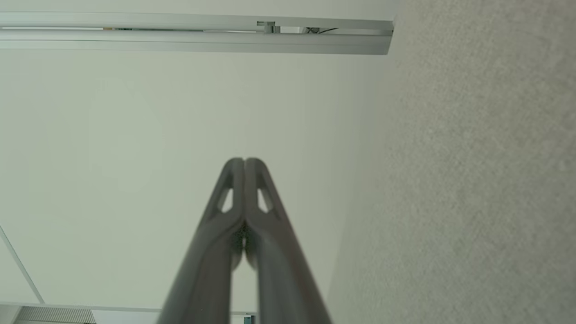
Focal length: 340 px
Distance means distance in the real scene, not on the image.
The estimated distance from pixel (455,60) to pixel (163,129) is 25.4 in.
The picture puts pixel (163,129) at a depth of 29.5 in.
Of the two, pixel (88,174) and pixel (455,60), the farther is pixel (88,174).
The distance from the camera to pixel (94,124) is 28.6 in.
